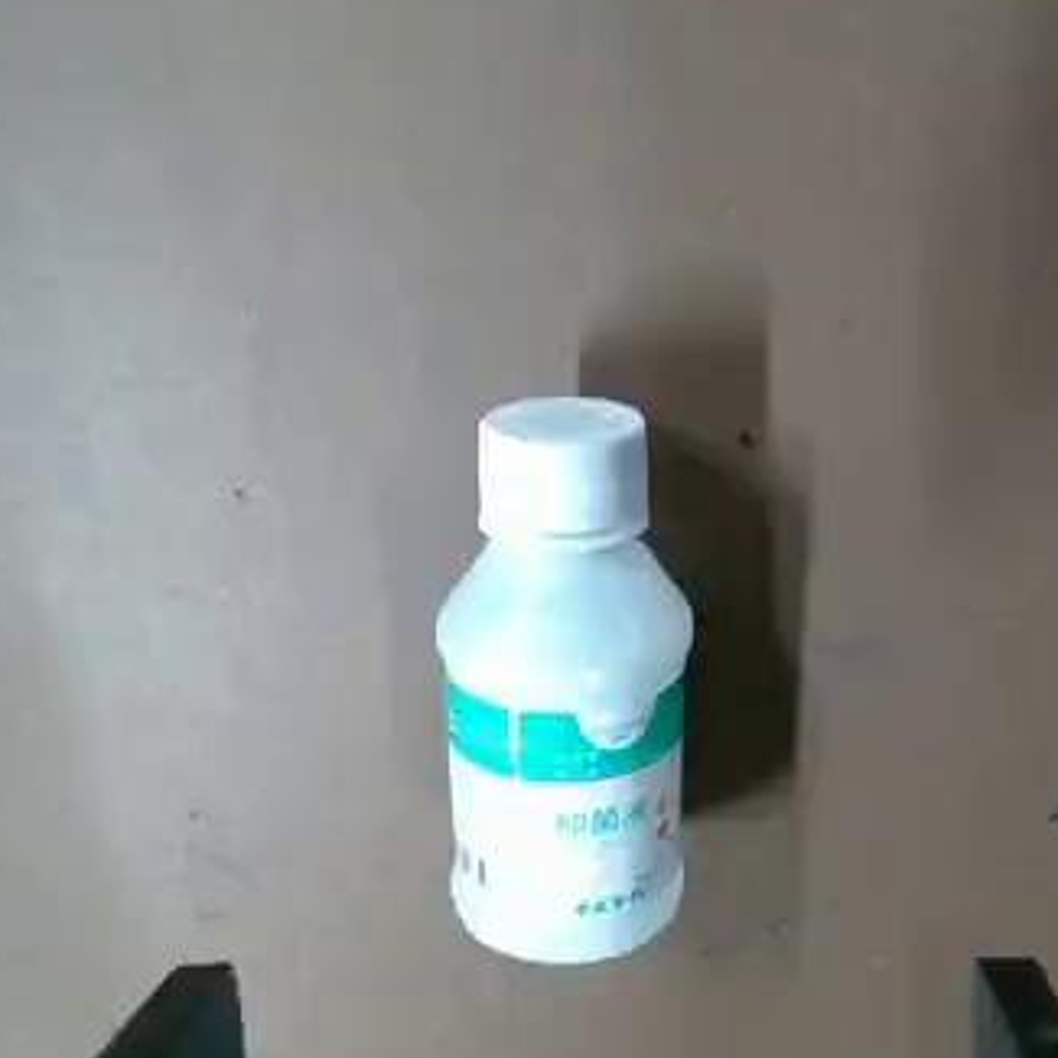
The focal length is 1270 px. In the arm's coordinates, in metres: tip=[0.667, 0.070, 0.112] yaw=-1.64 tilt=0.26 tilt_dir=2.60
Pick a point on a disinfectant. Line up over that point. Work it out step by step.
Disinfectant: at (561, 704)
Going straight down, the gripper lands at: (695, 680)
Error right in the image: about -0.021 m
Error up in the image: about 0.003 m
Image right, in the arm's axes = (cos(yaw), sin(yaw)) = (cos(-1.64), sin(-1.64)) = (-0.069, -0.998)
Image up, in the arm's axes = (-sin(yaw), cos(yaw)) = (0.998, -0.069)
Move = error right * image right + error up * image up = -0.021 * (-0.069, -0.998) + 0.003 * (0.998, -0.069) = (0.004, 0.021) m
New position = tip + move = (0.667, 0.070) + (0.004, 0.021) = (0.671, 0.091) m
Length of the move = sqrt(0.004^2 + 0.021^2) = 0.021 m
Lined up to begin with (within 0.02 m)? 0.021 >= 0.02, so no
